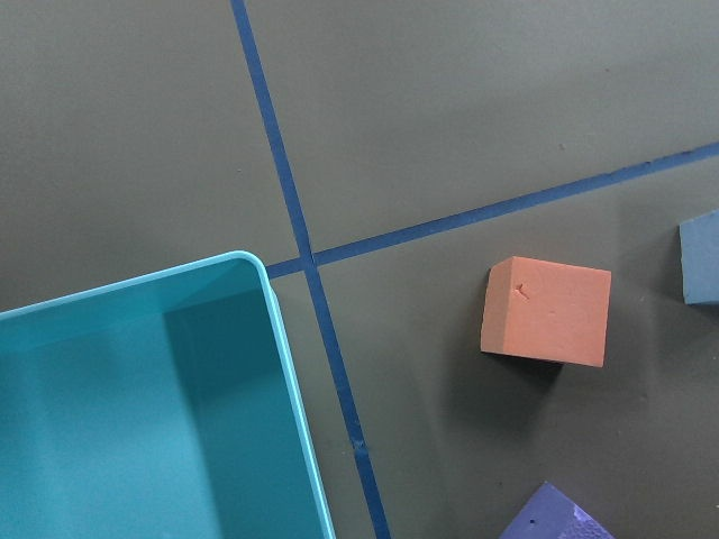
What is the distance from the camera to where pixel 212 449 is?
0.36 metres

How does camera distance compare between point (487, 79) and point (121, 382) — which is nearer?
point (121, 382)

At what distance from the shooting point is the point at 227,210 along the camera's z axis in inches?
15.06

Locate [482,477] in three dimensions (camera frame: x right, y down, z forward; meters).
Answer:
(0.086, 0.145, 0.368)

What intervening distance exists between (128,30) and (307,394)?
304mm

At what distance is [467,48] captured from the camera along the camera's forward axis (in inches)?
15.84

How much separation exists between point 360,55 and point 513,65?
0.389 feet

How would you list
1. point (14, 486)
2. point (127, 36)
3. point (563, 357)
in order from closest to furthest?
point (563, 357) < point (14, 486) < point (127, 36)

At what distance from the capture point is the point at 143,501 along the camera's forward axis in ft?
1.17

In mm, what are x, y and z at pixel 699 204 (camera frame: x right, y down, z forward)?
(257, -51, 394)

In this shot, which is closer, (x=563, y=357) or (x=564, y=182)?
(x=563, y=357)

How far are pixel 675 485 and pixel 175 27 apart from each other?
499 mm

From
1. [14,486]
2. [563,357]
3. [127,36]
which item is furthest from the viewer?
[127,36]

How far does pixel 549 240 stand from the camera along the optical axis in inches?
15.27

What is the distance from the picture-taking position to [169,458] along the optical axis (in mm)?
360

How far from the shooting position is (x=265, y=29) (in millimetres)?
399

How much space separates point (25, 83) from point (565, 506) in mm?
480

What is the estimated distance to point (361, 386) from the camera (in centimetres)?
37.2

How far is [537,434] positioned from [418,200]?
0.19 m

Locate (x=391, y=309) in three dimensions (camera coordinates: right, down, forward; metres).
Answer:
(0.023, 0.027, 0.379)

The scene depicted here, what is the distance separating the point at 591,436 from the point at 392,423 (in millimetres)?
143

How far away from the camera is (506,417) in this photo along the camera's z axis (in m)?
0.37

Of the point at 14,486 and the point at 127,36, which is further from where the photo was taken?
the point at 127,36
